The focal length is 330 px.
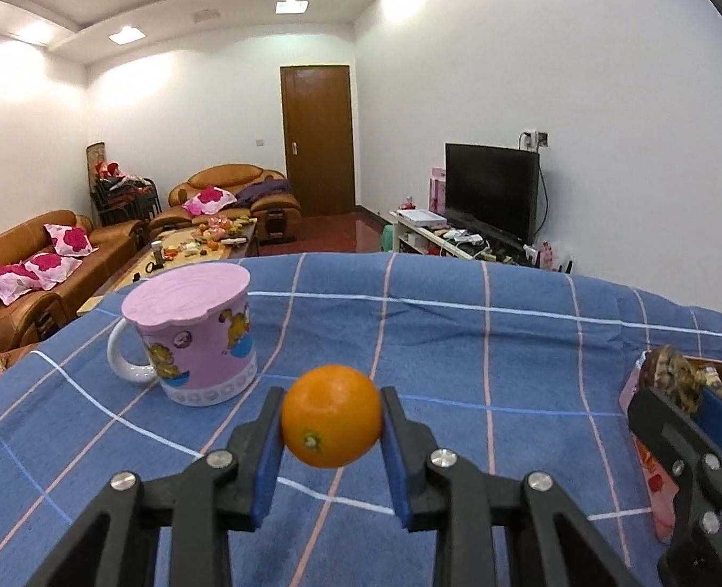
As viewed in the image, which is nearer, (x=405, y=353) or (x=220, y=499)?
(x=220, y=499)

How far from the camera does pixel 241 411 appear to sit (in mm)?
211

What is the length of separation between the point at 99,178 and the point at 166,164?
2.927 ft

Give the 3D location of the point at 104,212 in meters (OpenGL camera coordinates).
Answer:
(-2.879, 0.989, -2.809)

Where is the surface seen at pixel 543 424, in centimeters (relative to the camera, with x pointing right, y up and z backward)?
(13.3, -9.0, -19.6)

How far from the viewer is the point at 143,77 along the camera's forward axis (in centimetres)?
276.5

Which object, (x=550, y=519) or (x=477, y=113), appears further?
(x=477, y=113)

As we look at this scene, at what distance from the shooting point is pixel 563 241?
131.3 cm

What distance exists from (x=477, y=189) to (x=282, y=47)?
3.37 meters

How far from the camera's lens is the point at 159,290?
213 mm

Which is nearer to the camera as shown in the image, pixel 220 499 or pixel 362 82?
pixel 220 499

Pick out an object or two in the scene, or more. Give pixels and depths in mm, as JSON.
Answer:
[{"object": "orange", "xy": [331, 416], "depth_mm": 92}, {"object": "blue cloth", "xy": [448, 334], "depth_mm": 265}, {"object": "pink mug", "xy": [192, 340], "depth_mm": 189}]

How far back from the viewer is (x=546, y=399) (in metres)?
0.21

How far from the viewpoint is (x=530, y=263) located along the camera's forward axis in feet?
4.24

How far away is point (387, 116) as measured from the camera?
3021 mm

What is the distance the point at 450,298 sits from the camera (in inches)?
10.85

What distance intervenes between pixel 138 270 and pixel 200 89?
3063 mm

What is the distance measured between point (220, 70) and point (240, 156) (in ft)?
4.04
